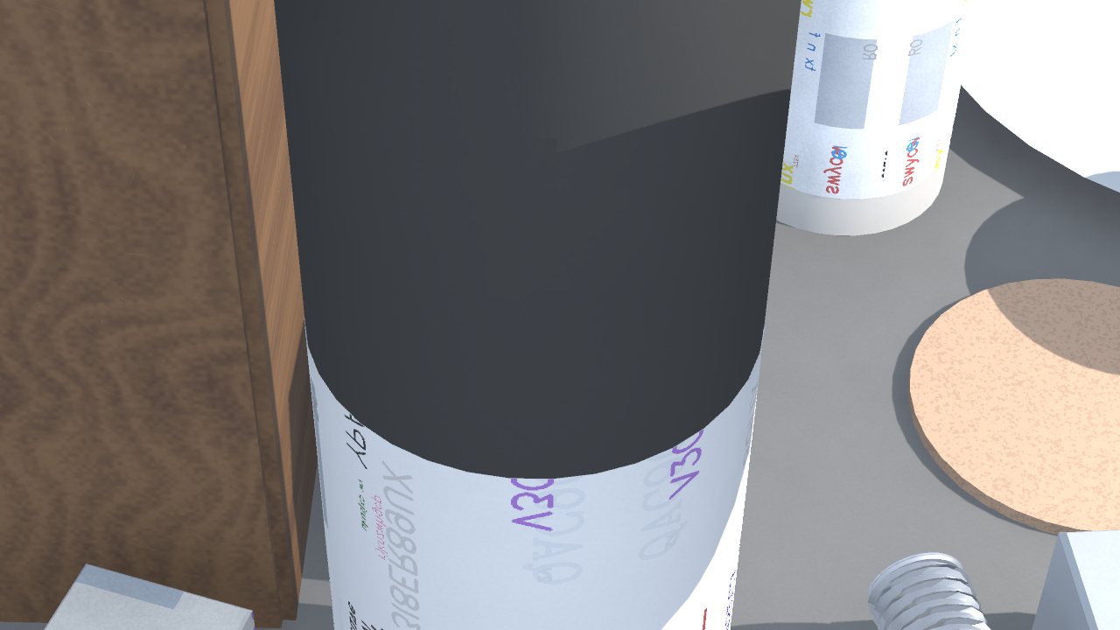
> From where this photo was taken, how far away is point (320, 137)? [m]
0.342 metres
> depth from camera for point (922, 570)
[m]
0.514 metres
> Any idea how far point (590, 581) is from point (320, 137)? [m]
0.105 metres
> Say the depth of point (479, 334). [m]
0.350 metres
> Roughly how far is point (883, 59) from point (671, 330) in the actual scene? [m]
0.272 metres
